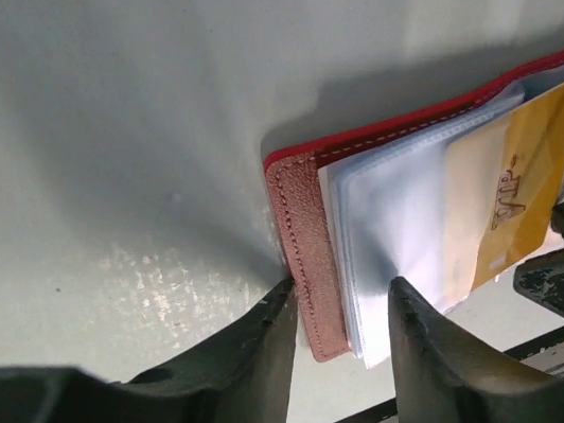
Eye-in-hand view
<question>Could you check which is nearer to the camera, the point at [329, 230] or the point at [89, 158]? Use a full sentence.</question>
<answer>When the point at [329, 230] and the point at [89, 158] are compared by distance to the camera, the closer is the point at [89, 158].</answer>
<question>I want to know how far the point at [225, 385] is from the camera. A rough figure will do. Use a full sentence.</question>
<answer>The range from the camera to the point at [225, 385] is 6 cm.</answer>
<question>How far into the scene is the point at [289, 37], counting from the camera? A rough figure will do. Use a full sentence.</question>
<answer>The picture puts the point at [289, 37] at a depth of 10 cm.</answer>
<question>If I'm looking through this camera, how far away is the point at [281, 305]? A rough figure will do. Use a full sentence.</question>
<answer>The estimated depth of the point at [281, 305] from the camera is 11 cm.</answer>
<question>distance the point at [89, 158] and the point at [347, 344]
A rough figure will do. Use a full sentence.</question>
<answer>Measured in 3D, the distance from the point at [89, 158] to the point at [347, 344] is 12 cm.</answer>
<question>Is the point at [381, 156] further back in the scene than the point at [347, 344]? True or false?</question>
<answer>False</answer>
